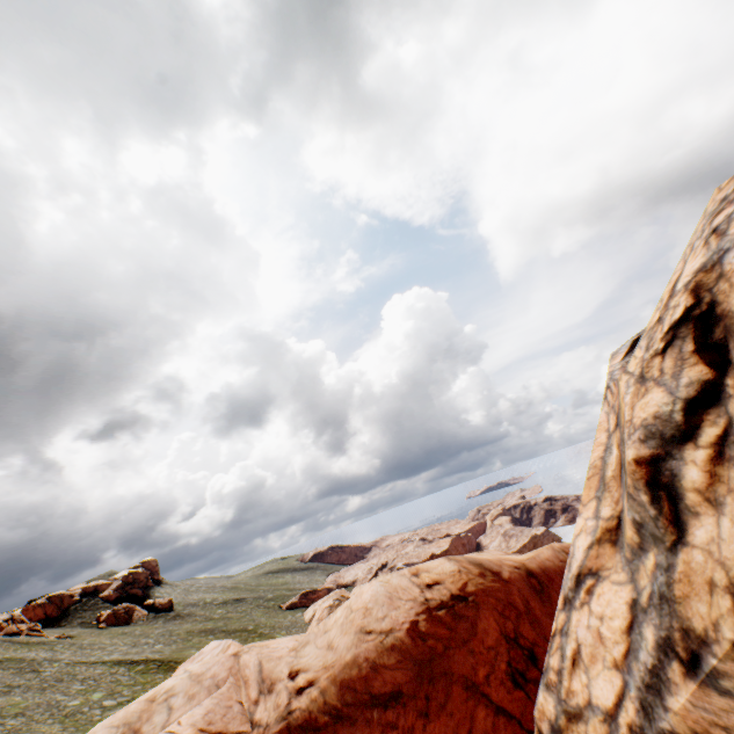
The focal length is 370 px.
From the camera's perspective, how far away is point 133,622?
71420 millimetres

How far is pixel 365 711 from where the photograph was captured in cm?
1027

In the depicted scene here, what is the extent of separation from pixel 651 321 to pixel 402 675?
37.1ft

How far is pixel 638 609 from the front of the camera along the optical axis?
5680 mm

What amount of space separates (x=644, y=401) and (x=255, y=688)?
14464mm

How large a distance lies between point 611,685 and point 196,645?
244 feet

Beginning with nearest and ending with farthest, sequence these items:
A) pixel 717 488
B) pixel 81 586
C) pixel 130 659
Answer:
pixel 717 488 < pixel 130 659 < pixel 81 586

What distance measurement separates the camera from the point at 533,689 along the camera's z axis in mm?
10781

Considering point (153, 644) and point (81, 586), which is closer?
point (153, 644)

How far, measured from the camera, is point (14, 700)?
1433 inches

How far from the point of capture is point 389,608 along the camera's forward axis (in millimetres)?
12733

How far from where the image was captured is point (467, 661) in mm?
11003

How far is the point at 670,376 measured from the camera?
5.99 m

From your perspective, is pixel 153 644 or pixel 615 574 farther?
pixel 153 644

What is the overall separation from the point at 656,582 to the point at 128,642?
81.7m

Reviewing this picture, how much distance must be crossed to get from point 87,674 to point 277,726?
175 ft

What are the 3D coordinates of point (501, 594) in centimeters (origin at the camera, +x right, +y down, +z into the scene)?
(450, 762, 1248)

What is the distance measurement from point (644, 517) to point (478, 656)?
321 inches

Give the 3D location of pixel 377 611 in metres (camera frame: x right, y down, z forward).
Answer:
(0.35, 8.37, 12.72)

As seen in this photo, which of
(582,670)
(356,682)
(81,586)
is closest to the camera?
(582,670)

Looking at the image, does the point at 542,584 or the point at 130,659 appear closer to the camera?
the point at 542,584

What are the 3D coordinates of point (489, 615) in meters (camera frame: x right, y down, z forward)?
(3.85, 7.79, 11.69)

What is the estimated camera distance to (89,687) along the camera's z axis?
41.4 metres
